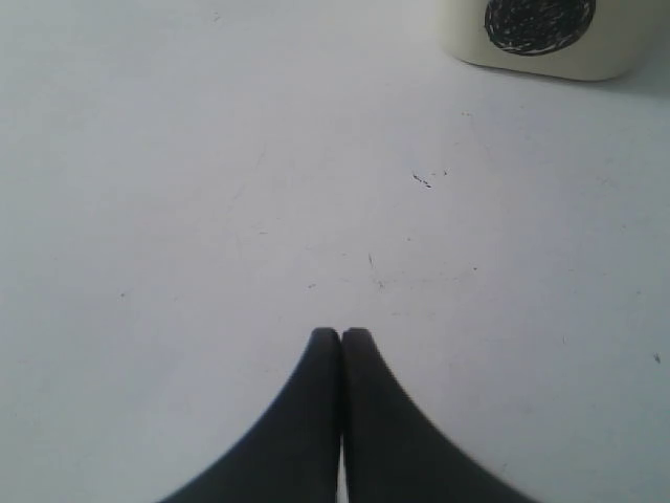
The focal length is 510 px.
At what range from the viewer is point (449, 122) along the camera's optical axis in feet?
1.163

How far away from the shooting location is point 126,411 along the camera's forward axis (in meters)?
0.215

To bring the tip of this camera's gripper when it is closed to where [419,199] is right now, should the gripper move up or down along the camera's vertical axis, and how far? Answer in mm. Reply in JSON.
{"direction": "up", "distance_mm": 49}

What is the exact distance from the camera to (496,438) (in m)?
0.209

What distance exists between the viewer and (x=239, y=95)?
37.4 centimetres

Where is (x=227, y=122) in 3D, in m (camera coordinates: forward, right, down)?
(0.352, -0.072, -0.072)

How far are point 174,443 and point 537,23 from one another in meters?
0.333

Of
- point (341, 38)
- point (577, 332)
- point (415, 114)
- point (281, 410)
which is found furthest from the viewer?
point (341, 38)

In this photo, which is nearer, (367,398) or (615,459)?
(367,398)

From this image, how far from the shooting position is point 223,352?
23.3cm

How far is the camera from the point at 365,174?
12.47 inches

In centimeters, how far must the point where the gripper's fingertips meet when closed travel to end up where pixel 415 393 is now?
11.3

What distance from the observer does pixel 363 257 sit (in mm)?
271

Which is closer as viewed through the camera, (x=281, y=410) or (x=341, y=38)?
(x=281, y=410)

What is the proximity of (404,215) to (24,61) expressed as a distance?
32.2 centimetres

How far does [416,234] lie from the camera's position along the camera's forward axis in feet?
0.930

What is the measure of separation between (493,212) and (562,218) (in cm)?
3.8

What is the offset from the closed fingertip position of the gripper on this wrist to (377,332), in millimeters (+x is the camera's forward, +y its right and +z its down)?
(121, 19, 17)

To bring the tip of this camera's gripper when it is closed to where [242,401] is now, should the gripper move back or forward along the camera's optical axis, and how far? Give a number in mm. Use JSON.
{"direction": "forward", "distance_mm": 98}

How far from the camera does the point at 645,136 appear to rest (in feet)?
1.134

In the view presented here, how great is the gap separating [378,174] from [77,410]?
20.0 centimetres

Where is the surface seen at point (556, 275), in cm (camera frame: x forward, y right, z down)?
(26.6, 11.4, 2.4)

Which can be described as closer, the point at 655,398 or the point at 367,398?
the point at 367,398

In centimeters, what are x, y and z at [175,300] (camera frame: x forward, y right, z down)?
(25.2, -7.7, 3.5)

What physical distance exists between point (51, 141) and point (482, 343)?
288 mm

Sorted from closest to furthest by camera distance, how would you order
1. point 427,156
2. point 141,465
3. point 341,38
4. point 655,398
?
point 141,465, point 655,398, point 427,156, point 341,38
